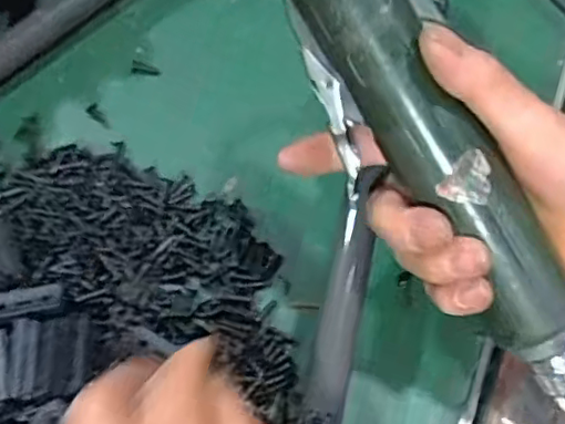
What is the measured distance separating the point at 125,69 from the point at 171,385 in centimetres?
24.7

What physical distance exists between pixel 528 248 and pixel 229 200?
0.16m

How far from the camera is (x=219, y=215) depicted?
0.36 metres

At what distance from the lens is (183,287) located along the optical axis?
34.3 cm

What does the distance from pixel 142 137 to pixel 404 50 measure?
0.625ft

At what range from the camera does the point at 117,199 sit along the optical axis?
1.204 ft

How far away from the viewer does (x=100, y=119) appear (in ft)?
1.31

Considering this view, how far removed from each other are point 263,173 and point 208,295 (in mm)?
79

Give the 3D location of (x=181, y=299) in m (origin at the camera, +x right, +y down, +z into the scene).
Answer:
(-0.049, 0.043, 0.338)

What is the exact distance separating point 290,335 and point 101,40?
0.22 metres

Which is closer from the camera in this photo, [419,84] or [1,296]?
[419,84]

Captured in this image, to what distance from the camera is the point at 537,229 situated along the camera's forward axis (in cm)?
27.0

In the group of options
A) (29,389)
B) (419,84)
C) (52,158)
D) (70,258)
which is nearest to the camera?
(419,84)

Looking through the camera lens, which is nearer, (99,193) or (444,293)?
(444,293)

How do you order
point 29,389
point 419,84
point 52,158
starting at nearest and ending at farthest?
point 419,84 → point 29,389 → point 52,158

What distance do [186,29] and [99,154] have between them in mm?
104

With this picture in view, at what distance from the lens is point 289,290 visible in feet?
1.13

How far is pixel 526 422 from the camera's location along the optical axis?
302 millimetres

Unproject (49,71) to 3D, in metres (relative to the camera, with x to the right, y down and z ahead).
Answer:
(-0.136, -0.082, 0.413)

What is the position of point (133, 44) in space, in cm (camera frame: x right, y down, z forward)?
(-9.0, -10.1, 42.6)

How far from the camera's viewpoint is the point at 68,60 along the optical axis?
41.6cm

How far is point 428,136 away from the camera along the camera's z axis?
0.26m
